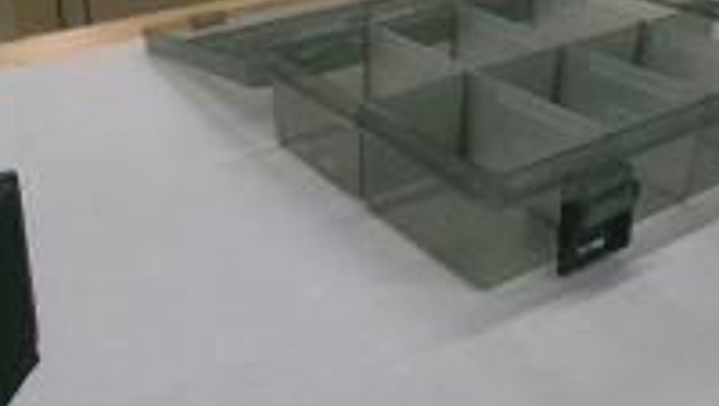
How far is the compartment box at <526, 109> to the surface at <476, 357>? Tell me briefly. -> Estimated: 9.2 cm.
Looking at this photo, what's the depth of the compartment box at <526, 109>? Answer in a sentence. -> The compartment box at <526, 109> sits about 26.4 cm away.
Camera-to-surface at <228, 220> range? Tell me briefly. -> 27.2 cm or so.
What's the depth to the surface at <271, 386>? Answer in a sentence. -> I'd say 20.2 cm.
